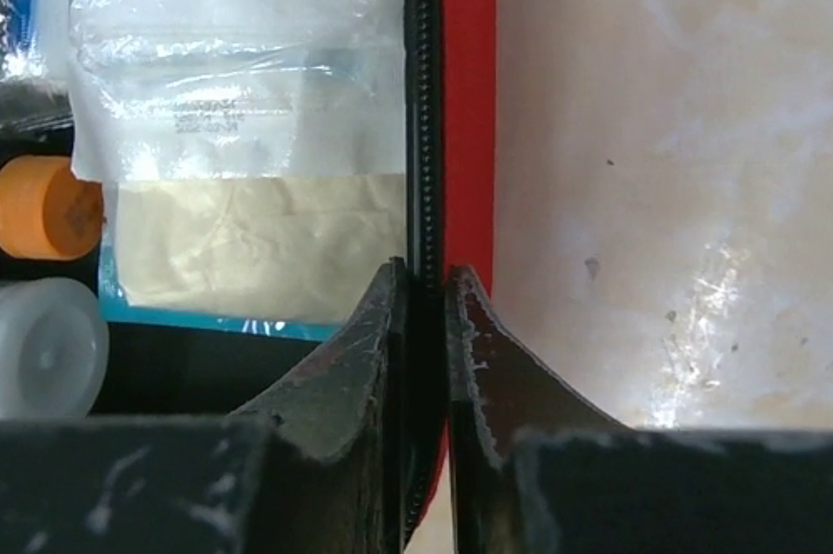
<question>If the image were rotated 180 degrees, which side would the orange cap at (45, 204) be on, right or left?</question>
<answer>right</answer>
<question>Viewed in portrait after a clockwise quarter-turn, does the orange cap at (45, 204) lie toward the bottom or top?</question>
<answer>top</answer>
